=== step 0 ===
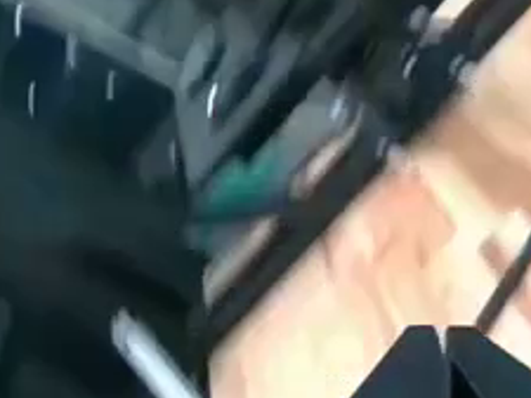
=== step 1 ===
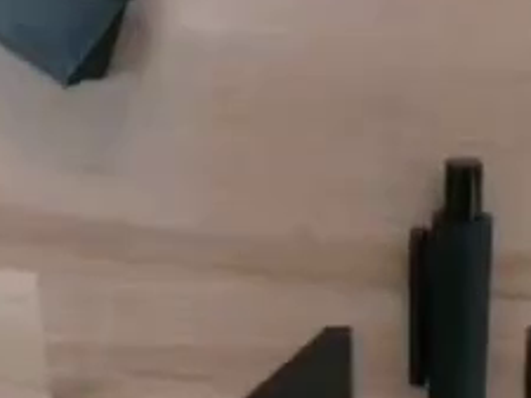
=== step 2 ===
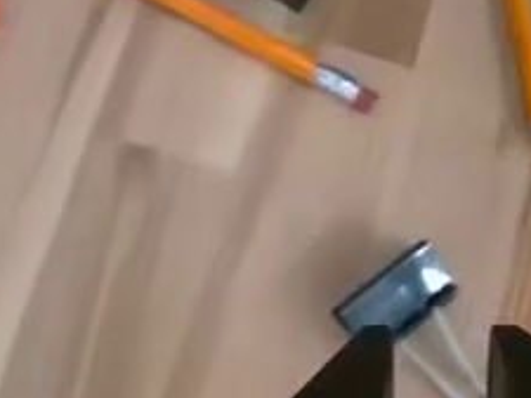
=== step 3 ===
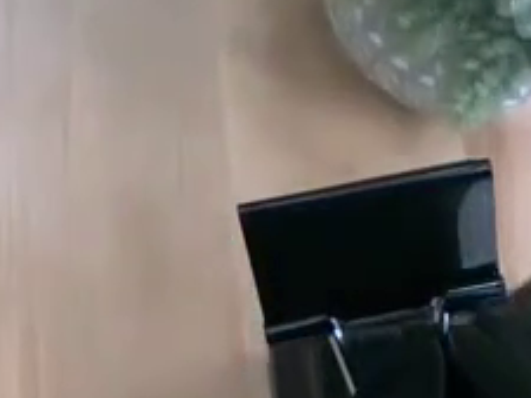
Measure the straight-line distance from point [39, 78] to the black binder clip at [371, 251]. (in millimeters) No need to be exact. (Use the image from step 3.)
152mm
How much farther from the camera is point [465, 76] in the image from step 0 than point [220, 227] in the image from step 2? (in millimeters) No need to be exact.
499mm
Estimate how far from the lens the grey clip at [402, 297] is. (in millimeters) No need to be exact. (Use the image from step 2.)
215mm
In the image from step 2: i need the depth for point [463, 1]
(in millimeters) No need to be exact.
245mm
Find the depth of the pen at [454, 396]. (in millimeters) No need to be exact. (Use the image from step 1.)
130mm
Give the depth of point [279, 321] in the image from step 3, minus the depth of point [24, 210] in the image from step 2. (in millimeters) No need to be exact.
-114mm
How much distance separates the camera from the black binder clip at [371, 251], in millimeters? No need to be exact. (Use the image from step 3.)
111mm
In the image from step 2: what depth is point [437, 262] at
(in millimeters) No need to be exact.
220mm
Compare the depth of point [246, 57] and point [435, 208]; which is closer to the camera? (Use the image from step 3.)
point [435, 208]
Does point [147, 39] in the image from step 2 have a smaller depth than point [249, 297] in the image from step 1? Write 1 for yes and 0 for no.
0
